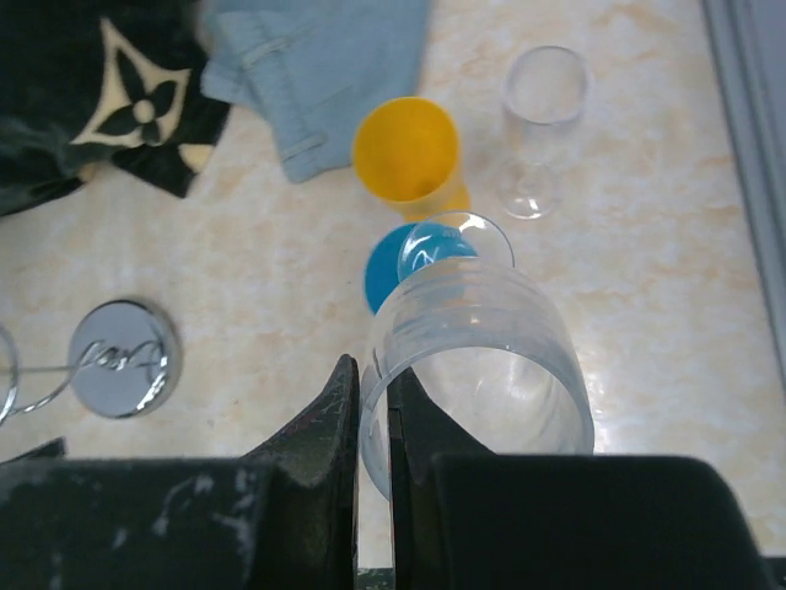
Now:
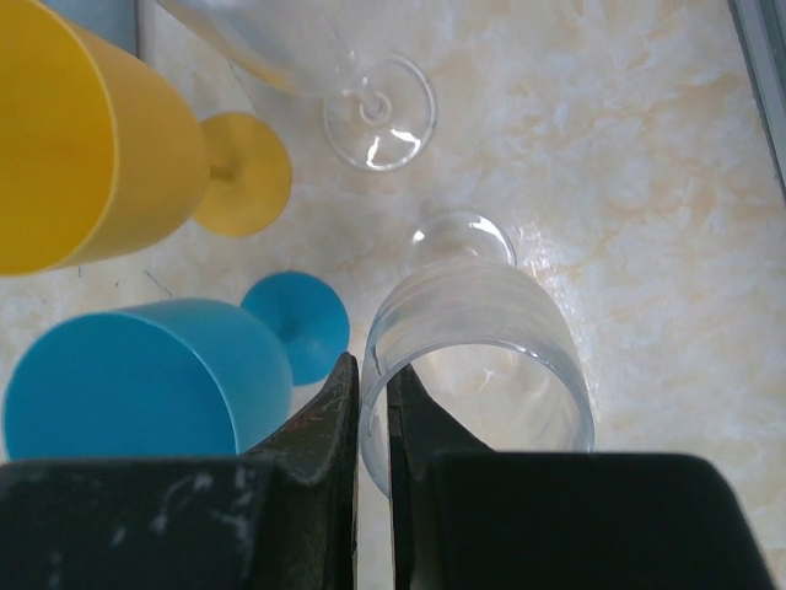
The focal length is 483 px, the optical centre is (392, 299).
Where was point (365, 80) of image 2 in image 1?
[524, 170]
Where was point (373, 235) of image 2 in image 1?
[509, 254]
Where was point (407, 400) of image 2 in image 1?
on the gripper
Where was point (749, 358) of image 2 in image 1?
[730, 374]
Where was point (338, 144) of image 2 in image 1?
[500, 200]
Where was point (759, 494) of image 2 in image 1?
[729, 470]
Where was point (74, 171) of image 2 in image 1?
[391, 176]
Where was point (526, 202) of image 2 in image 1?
[603, 253]
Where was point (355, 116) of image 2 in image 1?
[513, 188]
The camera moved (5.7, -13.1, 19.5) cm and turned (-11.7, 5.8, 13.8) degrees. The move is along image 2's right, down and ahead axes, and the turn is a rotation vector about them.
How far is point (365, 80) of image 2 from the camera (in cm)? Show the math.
Match in image 1: (524, 170)
Lens distortion: small
Corrected for the turn = (524, 170) rotated by (11.7, -5.8, -13.8) degrees = (433, 37)
Shift in x = 433 - 365 = 68 px
Pixels from centre = 433 - 392 = 41 px
Depth = (focal length × move right - pixels from centre × move ahead) / shift = (483 × 5.7 - 41 × 19.5) / 68 = (2753.1 - 799.5) / 68 = 1953.6 / 68 = 28.7 cm
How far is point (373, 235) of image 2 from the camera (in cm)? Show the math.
Match in image 1: (509, 254)
Lens distortion: small
Corrected for the turn = (509, 254) rotated by (11.7, -5.8, -13.8) degrees = (436, 132)
Shift in y = 132 - 235 = -103 px
Pixels from centre = 132 - 299 = -167 px
Depth = (focal length × move down - pixels from centre × move ahead) / shift = (483 × (-13.1) - (-167) × 19.5) / (-103) = (-6327.3 - (-3256.5)) / (-103) = -3070.8 / (-103) = 29.8 cm
